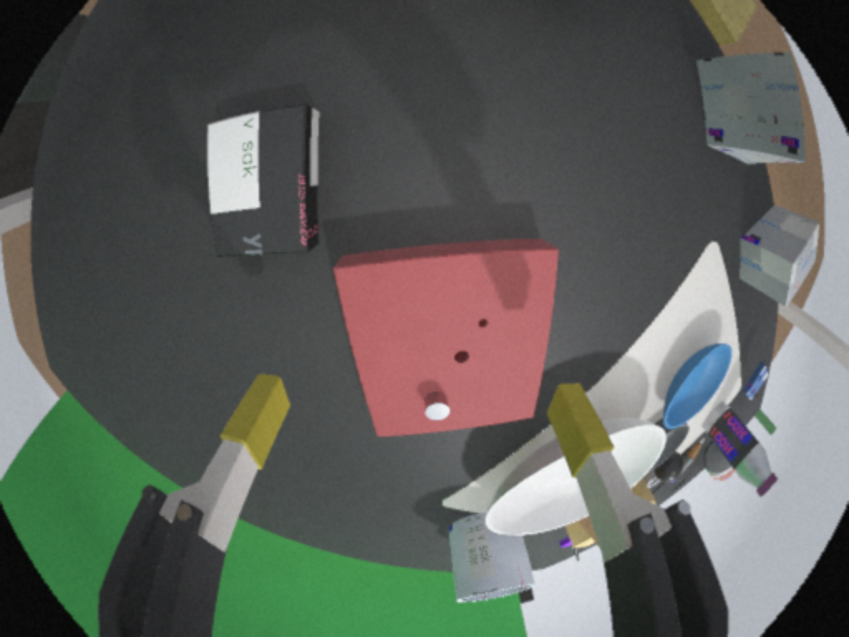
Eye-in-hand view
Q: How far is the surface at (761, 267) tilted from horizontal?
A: 90 deg
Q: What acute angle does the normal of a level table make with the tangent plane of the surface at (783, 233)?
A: 0 deg
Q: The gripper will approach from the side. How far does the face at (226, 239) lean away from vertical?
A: 90 deg
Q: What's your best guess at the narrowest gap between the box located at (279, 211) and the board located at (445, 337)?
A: 1 centimetre
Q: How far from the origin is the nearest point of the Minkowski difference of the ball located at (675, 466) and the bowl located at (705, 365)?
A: 8 centimetres
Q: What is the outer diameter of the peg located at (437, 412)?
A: 1 centimetre
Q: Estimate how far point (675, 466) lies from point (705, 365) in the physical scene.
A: 14 centimetres
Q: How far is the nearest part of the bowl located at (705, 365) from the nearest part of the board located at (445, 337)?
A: 12 centimetres
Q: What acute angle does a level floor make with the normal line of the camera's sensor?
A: 62 deg
